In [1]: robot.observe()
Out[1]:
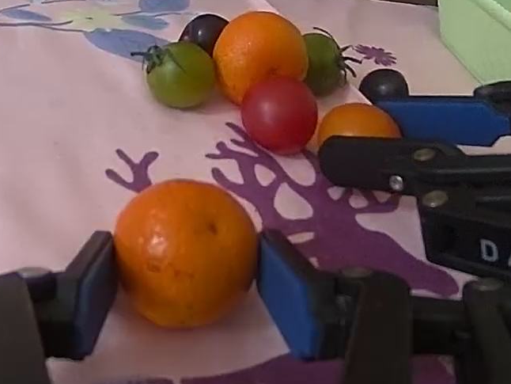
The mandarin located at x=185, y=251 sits 5.2 inches from the camera.
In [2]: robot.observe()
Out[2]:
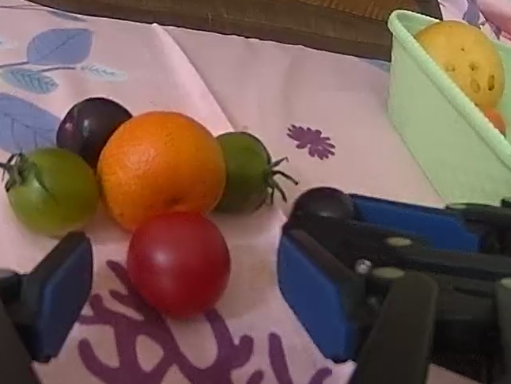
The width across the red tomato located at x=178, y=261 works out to 1.1 inches.
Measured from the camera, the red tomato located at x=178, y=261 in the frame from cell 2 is 6.0 inches away.
